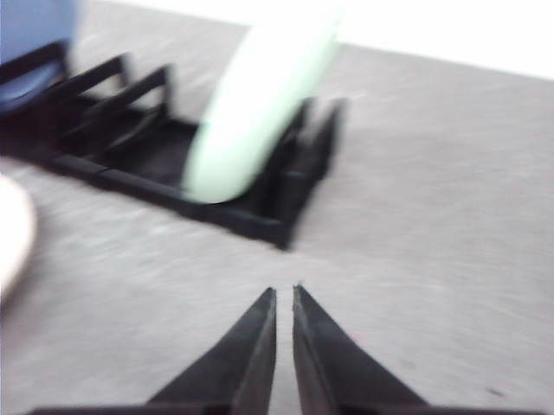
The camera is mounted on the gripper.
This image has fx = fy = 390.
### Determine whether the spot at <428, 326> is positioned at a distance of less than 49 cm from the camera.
Yep

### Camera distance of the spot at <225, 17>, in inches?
Estimated at 28.1 in.

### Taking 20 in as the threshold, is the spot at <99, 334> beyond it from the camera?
Nope

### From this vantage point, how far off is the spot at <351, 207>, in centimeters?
35.2 cm or so.

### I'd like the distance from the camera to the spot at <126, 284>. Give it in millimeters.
277 mm, roughly.

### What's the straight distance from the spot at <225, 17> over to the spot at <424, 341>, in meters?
Best guess: 0.659 m.

